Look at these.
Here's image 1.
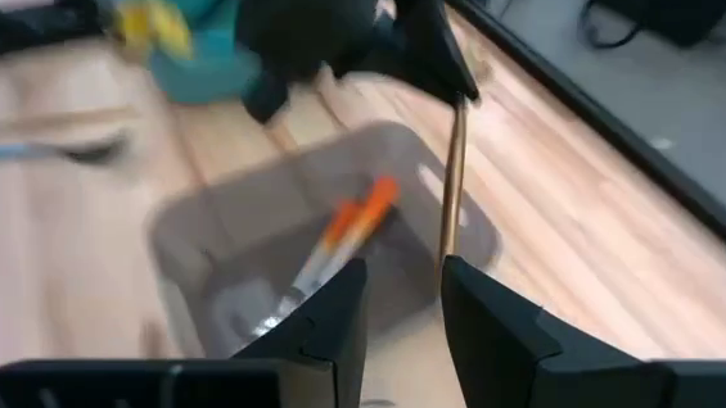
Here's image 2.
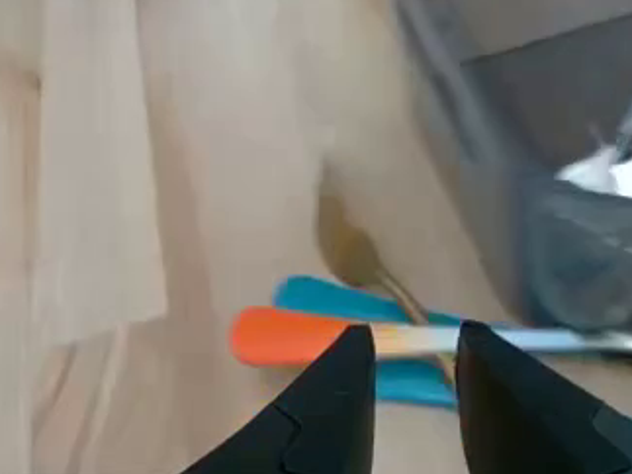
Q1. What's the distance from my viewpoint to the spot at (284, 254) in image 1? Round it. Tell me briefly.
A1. It's about 34 cm away.

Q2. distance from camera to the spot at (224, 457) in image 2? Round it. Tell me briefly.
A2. Maybe 6 cm.

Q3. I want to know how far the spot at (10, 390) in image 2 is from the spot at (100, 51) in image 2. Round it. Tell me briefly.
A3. Just about 16 cm.

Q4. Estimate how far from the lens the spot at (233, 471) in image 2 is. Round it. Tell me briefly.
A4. Approximately 6 cm.

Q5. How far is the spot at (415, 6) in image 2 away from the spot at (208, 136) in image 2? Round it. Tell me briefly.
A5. That's roughly 11 cm.

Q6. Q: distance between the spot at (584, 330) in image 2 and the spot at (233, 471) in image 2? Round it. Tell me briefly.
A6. 14 cm or so.

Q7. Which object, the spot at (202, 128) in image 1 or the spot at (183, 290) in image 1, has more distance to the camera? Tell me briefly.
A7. The spot at (202, 128) in image 1.

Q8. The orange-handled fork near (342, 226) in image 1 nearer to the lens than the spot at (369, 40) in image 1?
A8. nope

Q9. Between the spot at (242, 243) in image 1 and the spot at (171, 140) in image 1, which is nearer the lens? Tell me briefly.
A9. The closer one is the spot at (242, 243) in image 1.

